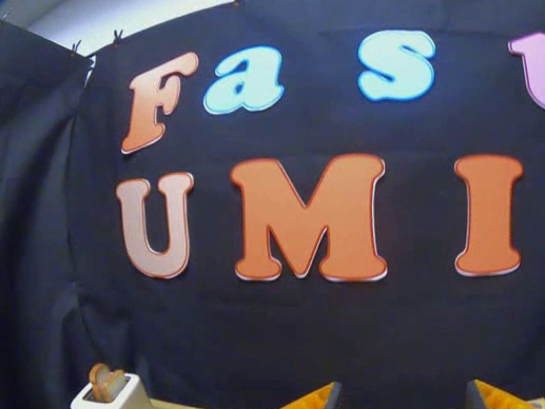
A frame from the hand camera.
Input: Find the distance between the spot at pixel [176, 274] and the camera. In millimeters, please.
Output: approx. 923 mm
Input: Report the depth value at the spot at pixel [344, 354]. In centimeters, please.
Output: approx. 74.1 cm
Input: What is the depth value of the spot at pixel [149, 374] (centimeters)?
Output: approx. 101.4 cm
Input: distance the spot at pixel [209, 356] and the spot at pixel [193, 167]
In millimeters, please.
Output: approx. 582 mm
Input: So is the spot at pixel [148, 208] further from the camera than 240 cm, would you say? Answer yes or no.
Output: no
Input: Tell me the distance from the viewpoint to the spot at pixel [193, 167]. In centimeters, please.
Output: approx. 90.2 cm
